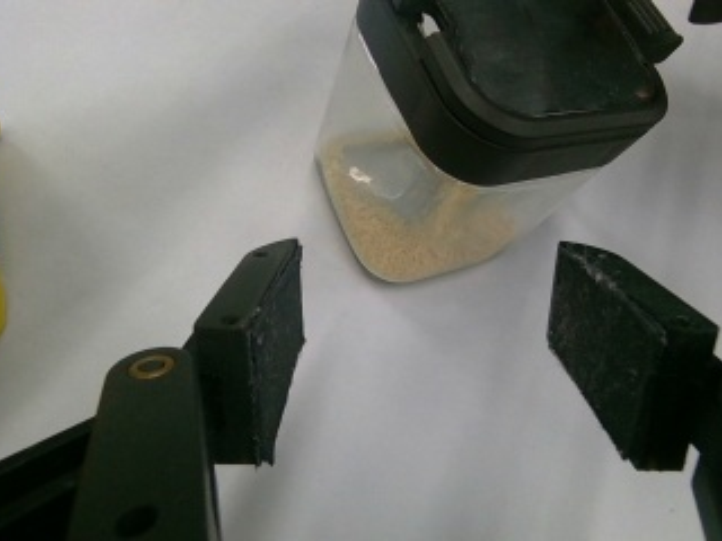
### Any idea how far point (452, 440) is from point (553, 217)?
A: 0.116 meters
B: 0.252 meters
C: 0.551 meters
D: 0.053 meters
A

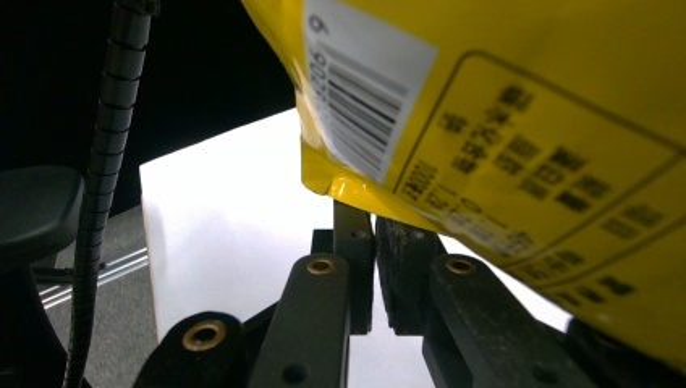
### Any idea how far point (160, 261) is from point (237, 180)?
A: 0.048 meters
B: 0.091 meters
B

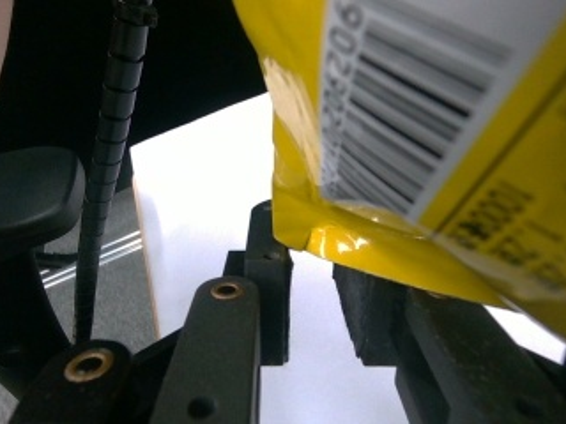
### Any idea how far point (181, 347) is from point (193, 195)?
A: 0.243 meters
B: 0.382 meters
A

